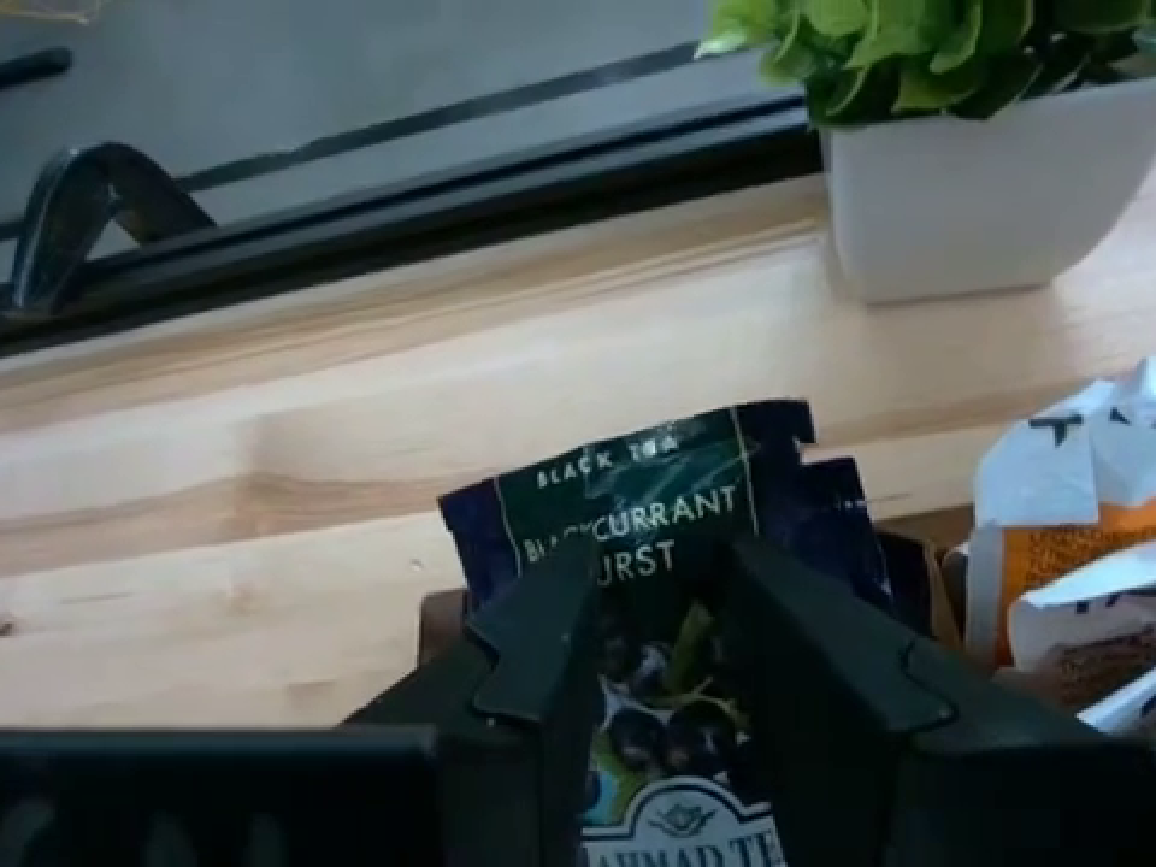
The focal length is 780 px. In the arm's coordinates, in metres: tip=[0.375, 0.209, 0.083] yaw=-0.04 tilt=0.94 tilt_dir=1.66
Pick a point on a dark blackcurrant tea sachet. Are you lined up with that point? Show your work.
Dark blackcurrant tea sachet: at (646, 521)
Going straight down, the gripper lands at: (675, 577)
Offset right in the image ≈ -0.003 m
Offset up in the image ≈ 0.004 m
Image right, in the arm's axes = (cos(yaw), sin(yaw)) = (cos(-0.04), sin(-0.04)) = (0.999, -0.040)
Image up, in the arm's axes = (-sin(yaw), cos(yaw)) = (0.040, 0.999)
Move = offset right * image right + offset up * image up = -0.003 * (0.999, -0.040) + 0.004 * (0.040, 0.999) = (-0.003, 0.004) m
New position = tip + move = (0.375, 0.209) + (-0.003, 0.004) = (0.372, 0.213) m
Distance to move = sqrt((-0.003)^2 + 0.004^2) = 0.005 m
Lined up (within 0.02 m)? 0.005 < 0.02, so yes
